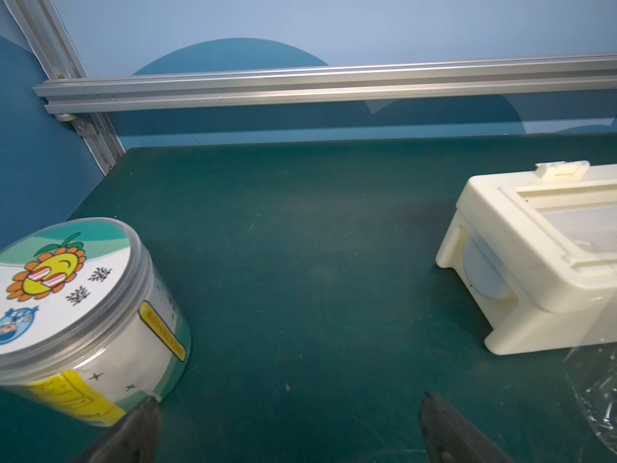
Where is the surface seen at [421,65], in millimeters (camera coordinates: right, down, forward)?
(143, -199, 350)

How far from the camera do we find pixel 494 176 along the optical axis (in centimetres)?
19.3

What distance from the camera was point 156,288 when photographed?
0.462 ft

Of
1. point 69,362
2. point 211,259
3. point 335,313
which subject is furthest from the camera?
point 211,259

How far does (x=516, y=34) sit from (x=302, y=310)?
427mm

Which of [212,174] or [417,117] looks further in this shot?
[417,117]

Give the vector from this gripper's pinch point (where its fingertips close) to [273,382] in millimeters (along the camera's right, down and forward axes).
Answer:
(-16, 38, 71)

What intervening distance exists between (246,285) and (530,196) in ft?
0.697

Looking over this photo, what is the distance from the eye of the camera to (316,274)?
0.223m

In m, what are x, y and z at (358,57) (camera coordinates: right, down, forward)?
(0.066, -0.220, 0.365)

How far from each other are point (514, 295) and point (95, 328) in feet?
0.739

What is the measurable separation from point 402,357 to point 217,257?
0.553 feet

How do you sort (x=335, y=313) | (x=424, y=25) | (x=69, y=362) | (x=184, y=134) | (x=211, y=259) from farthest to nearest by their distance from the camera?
(x=184, y=134) > (x=424, y=25) > (x=211, y=259) > (x=335, y=313) > (x=69, y=362)

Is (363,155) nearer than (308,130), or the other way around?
(363,155)

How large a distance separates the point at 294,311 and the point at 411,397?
0.092 meters

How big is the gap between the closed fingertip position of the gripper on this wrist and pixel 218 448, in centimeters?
8.9

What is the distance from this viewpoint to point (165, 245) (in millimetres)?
247

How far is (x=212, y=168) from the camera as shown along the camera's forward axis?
1.099 feet

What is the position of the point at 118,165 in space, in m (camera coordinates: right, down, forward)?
(-0.262, -0.084, 0.341)

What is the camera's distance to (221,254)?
0.238 metres

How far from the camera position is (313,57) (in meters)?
0.363

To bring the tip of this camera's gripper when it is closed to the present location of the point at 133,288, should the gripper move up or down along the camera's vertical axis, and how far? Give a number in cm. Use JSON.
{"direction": "up", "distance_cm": 2.7}

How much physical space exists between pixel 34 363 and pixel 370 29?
431 millimetres

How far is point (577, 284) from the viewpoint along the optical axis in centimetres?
13.0

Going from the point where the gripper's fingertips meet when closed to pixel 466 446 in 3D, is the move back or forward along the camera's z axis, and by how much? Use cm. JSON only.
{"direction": "back", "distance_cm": 2.0}

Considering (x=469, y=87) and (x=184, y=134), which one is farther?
(x=184, y=134)

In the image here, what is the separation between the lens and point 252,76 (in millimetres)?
333
